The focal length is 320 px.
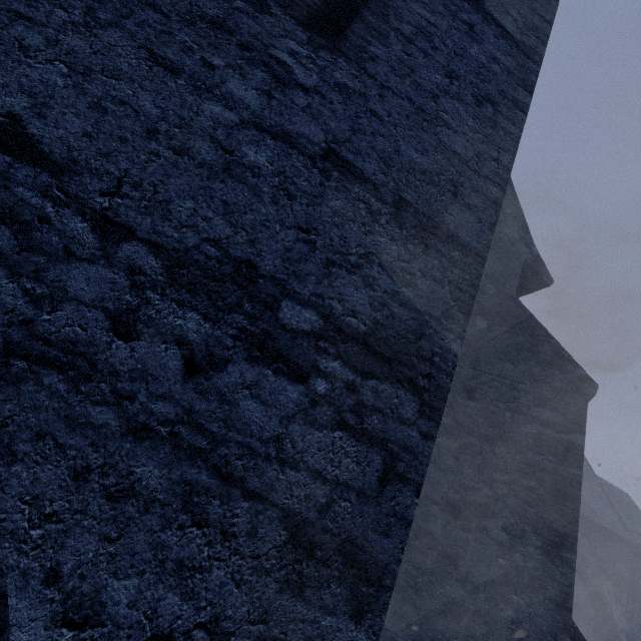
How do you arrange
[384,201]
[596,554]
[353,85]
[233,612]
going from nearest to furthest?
[233,612], [384,201], [353,85], [596,554]

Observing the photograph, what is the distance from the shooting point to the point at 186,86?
5.66 ft

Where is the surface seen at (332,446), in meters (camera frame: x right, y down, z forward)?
(0.05, 0.58, 1.47)

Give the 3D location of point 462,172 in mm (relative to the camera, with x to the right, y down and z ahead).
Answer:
(983, -1025, 2223)

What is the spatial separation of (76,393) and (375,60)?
2.68m

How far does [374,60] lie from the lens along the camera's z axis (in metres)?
2.24

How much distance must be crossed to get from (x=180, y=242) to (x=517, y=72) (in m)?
3.21

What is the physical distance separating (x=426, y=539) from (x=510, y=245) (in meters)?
4.87

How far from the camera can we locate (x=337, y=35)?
2.19m

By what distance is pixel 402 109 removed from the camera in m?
2.20

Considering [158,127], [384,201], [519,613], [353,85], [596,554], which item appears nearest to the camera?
[158,127]

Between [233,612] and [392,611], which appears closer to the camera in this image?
[233,612]

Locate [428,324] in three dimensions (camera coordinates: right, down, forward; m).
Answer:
(0.61, 0.02, 1.81)

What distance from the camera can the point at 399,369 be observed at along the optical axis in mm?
1682

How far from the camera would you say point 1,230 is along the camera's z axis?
1.29 meters

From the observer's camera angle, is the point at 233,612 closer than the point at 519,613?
Yes

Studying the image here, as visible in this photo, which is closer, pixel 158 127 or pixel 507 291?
pixel 158 127

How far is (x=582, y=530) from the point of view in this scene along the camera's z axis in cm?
2062

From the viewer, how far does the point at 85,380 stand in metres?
1.25

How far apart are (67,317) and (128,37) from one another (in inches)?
60.7

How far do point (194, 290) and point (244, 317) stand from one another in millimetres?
255

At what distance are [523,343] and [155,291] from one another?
4993 millimetres

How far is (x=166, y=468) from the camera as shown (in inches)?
49.4
